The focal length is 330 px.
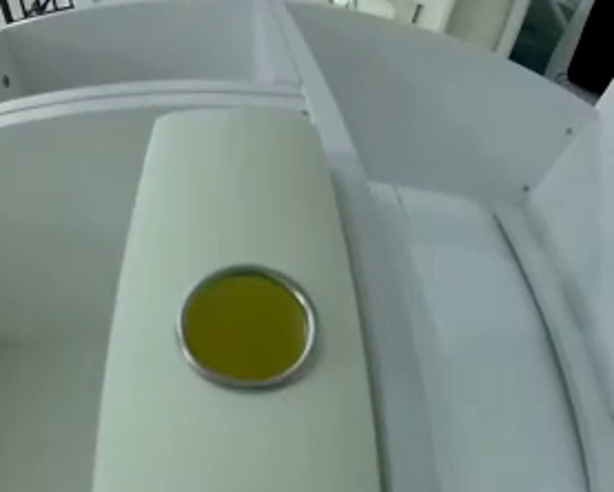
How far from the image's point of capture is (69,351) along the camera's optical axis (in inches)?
10.92

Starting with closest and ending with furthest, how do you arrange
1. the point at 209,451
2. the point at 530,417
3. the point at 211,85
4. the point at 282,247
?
the point at 209,451
the point at 282,247
the point at 211,85
the point at 530,417

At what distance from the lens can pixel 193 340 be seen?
0.06 m

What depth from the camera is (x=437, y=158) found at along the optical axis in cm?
57.2

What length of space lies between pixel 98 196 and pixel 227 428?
18.1 centimetres

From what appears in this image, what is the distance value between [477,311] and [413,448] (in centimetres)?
44.7

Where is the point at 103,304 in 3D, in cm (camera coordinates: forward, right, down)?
(25.2, -17.3, 4.1)

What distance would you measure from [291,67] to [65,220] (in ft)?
0.55

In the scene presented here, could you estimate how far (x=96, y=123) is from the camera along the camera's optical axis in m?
0.15

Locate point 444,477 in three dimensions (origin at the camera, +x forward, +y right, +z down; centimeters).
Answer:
(28.4, 15.4, 22.2)

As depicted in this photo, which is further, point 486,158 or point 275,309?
point 486,158

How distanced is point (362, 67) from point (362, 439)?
48.4 cm

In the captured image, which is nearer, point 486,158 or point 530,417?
point 530,417

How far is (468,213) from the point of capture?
61.7cm

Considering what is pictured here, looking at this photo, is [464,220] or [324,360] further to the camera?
[464,220]

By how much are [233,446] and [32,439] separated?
1.042 ft

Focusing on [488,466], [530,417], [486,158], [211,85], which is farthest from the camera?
[486,158]

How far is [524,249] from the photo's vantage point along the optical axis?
574 millimetres

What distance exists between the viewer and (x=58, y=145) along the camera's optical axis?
0.15 meters

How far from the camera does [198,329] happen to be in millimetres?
61

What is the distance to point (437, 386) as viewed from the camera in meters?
0.36

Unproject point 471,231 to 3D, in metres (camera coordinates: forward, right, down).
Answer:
(0.585, 0.278, -0.035)

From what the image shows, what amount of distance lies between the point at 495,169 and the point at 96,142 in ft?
2.02
